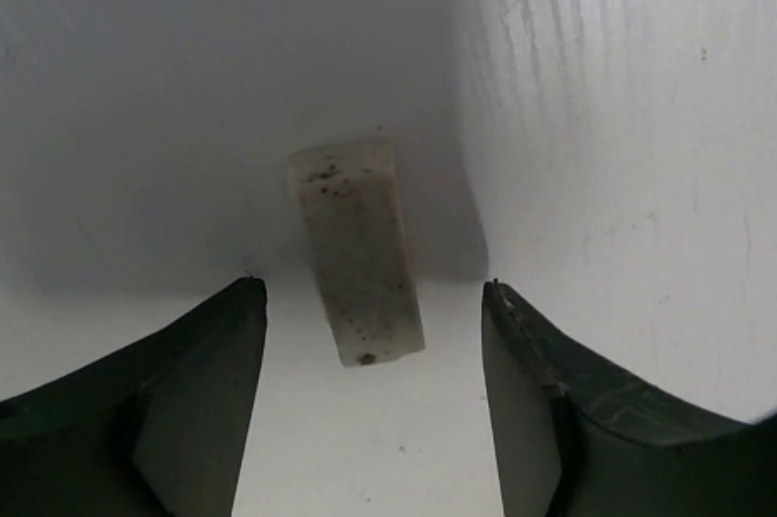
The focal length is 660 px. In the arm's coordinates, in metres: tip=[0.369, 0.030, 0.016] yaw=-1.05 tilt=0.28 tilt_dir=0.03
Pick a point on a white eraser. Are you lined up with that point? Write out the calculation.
White eraser: pixel (344, 185)
Where the gripper would land: (369, 295)
Gap right in the image ≈ -0.004 m
Gap up in the image ≈ 0.035 m
Image right, in the arm's axes = (cos(yaw), sin(yaw)) = (cos(-1.05), sin(-1.05)) = (0.498, -0.867)
Image up, in the arm's axes = (-sin(yaw), cos(yaw)) = (0.867, 0.498)
Move = gap right · image right + gap up · image up = -0.004 · (0.498, -0.867) + 0.035 · (0.867, 0.498) = (0.028, 0.021) m
New position = tip + move = (0.369, 0.030) + (0.028, 0.021) = (0.397, 0.051) m
Length of the move = √(0.028² + 0.021²) = 0.035 m
Lined up (within 0.02 m)? 0.035 ≥ 0.02, so no
